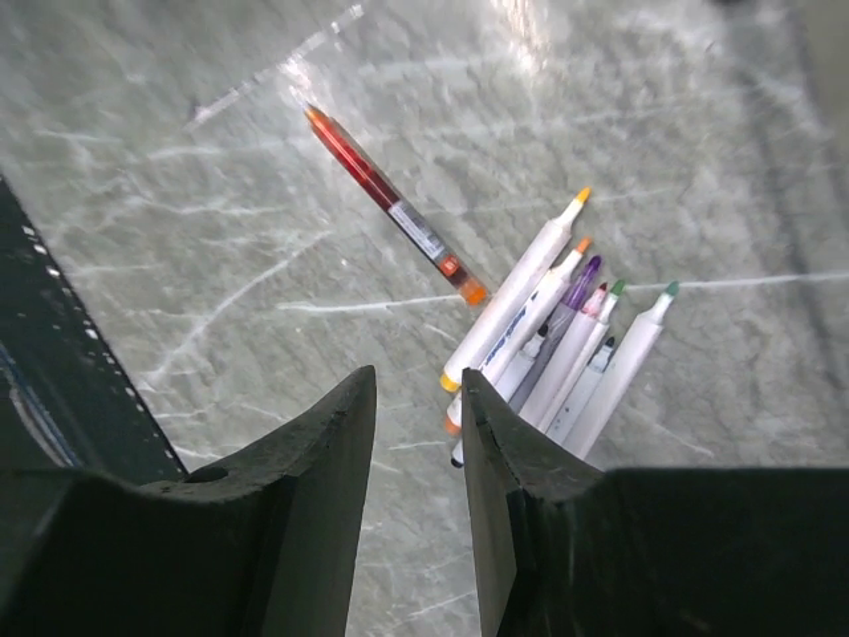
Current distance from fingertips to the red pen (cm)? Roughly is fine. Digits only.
12
